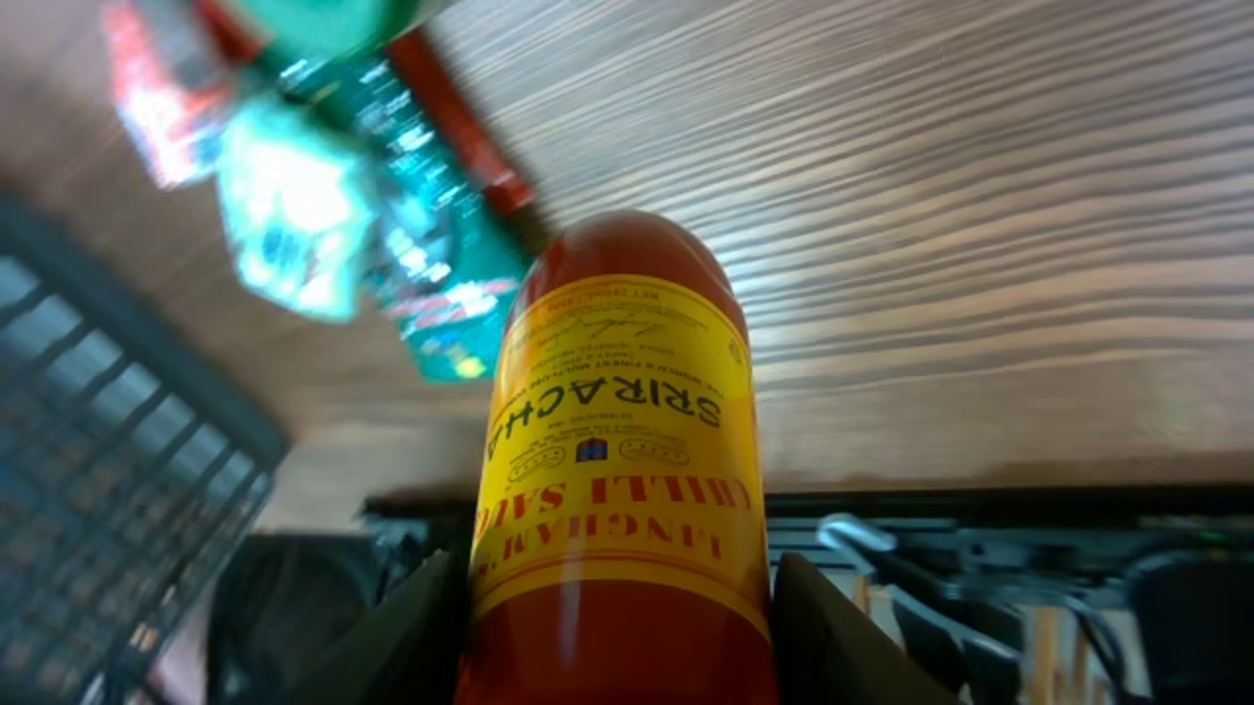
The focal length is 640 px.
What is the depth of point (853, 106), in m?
0.226
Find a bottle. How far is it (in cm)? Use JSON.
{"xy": [620, 596], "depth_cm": 7.5}
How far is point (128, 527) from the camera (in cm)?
47.8
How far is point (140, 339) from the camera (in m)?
0.517
